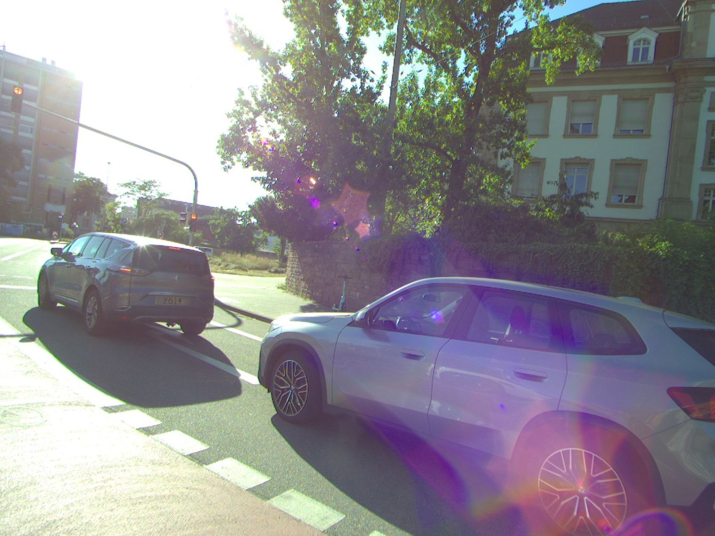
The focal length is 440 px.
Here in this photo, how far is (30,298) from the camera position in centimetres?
1068

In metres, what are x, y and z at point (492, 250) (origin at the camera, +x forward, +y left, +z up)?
(10.77, -3.35, 0.41)

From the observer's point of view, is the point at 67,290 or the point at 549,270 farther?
the point at 549,270

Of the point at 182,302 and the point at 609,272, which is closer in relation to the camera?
the point at 182,302

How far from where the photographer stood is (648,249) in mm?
8647

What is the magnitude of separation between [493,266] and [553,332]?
309 inches

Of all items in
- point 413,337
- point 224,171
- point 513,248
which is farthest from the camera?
point 224,171

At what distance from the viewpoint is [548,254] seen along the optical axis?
32.0 ft

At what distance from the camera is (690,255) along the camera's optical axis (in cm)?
804

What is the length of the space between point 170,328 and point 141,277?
231cm

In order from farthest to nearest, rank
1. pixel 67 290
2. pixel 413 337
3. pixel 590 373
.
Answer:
pixel 67 290, pixel 413 337, pixel 590 373

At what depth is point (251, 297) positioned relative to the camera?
17.1 m

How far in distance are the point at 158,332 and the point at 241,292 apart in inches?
422

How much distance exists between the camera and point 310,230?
20340 millimetres

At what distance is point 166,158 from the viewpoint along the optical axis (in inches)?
766

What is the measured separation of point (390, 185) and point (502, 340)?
13.0 m

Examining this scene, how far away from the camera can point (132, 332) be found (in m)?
8.22

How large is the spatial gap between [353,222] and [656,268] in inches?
416

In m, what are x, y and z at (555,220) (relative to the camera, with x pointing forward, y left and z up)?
(11.03, -5.05, 1.17)

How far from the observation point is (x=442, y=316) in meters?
5.11

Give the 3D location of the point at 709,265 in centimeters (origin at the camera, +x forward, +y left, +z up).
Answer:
(779, -648, 4)

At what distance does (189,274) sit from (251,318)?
514 cm

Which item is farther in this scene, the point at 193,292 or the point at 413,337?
the point at 193,292
